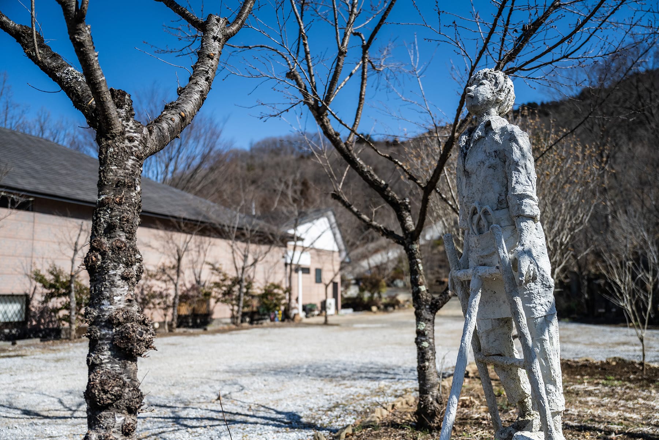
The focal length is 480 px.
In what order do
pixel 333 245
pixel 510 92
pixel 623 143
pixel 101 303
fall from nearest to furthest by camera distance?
1. pixel 101 303
2. pixel 510 92
3. pixel 623 143
4. pixel 333 245

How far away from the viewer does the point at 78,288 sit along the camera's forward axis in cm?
1414

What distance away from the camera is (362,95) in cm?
546

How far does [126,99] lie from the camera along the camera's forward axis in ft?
9.17

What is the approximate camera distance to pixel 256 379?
7883 millimetres

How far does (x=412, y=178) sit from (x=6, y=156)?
14.6 metres

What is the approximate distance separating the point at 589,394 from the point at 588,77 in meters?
3.98

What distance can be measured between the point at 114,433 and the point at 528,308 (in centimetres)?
241

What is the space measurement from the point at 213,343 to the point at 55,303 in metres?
4.92

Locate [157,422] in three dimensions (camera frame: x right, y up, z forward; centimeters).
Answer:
(-187, -220, 521)

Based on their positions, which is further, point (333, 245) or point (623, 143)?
point (333, 245)

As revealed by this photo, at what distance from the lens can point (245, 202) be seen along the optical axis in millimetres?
24500

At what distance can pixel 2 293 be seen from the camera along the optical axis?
1294 cm

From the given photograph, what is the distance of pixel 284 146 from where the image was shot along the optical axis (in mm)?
38938

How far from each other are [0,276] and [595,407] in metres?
14.2

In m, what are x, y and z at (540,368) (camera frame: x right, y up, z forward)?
(1.27, -0.89, 2.88)

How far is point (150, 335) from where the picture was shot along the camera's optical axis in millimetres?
2607

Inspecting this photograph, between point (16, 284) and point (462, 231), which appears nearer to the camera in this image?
point (462, 231)

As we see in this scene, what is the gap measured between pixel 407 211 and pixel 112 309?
338cm

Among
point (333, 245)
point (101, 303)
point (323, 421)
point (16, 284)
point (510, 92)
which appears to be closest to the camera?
point (101, 303)

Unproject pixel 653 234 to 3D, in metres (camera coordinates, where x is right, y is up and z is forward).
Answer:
(11.25, -0.52, 16.67)

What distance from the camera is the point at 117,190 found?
8.69 feet

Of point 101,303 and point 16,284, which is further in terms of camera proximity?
point 16,284
